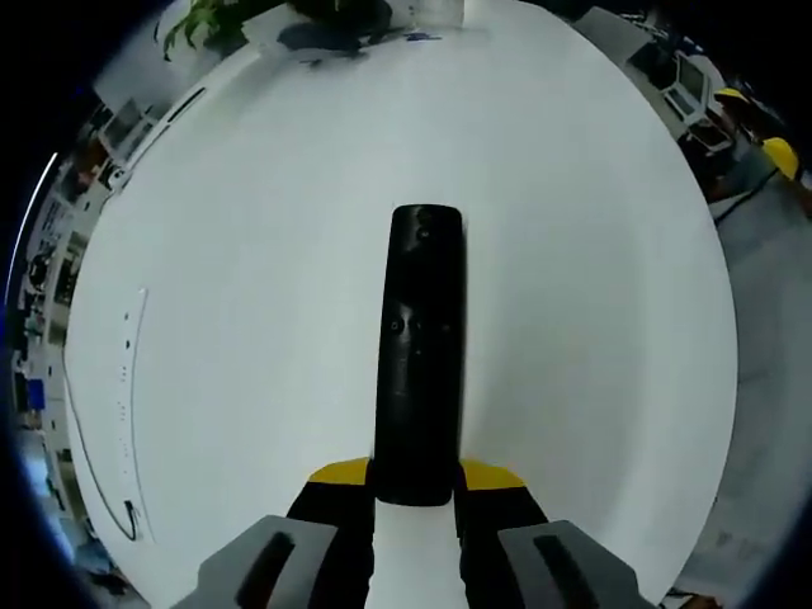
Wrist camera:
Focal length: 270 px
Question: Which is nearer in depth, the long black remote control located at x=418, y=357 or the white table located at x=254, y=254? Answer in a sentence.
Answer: Of the long black remote control located at x=418, y=357 and the white table located at x=254, y=254, nearest the camera position is the long black remote control.

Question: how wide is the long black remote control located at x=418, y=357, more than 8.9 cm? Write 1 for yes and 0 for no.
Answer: 0

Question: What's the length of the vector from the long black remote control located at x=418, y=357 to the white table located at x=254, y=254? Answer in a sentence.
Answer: The vector from the long black remote control located at x=418, y=357 to the white table located at x=254, y=254 has a length of 132 mm.

